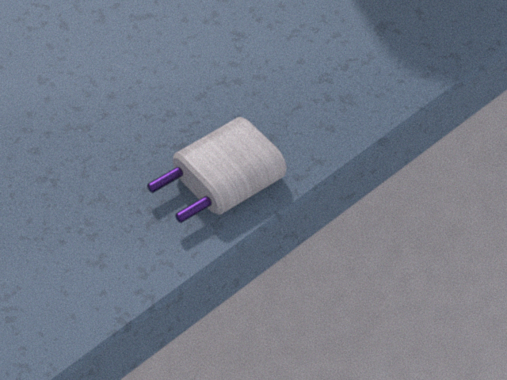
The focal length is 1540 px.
Distance, the charger at <224, 168> to the spot at <480, 258>, in cm? Answer: ~87.1 cm
Say the depth of the charger at <224, 168>. (in cm) Answer: ~60.1 cm
Please compute the straight-line distance between the spot at <219, 136> and the spot at <505, 9>. (in cm) Answer: ~15.2 cm
How far away from the viewer does the spot at <480, 258> sit, in cm? Answer: ~144.0 cm
Depth of the spot at <1, 96> from the viewer, in cm? Answer: ~64.9 cm
